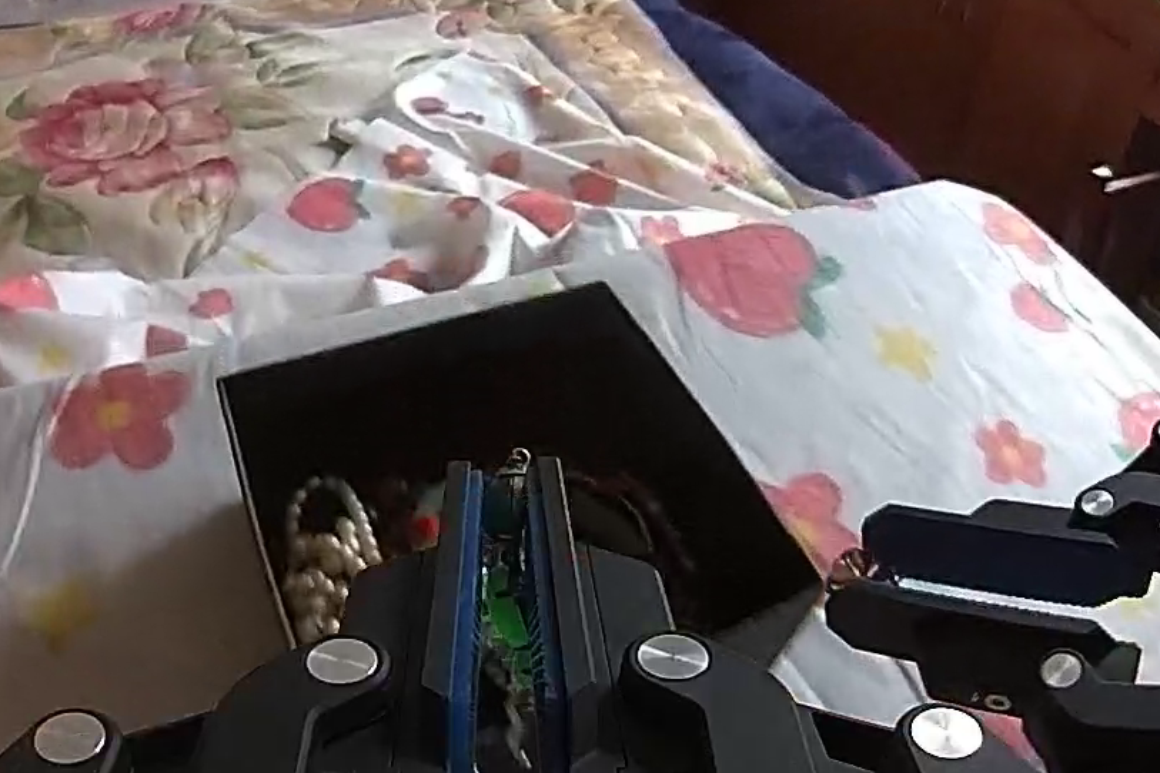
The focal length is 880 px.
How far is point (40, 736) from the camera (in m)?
0.063
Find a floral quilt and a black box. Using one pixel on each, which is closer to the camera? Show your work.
Floral quilt: at (129, 144), depth ≈ 93.0 cm
Black box: at (557, 377), depth ≈ 28.6 cm
Compare the depths: 28.6 < 93.0
Closer to the camera: black box
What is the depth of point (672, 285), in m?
0.371
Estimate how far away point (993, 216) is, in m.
0.429
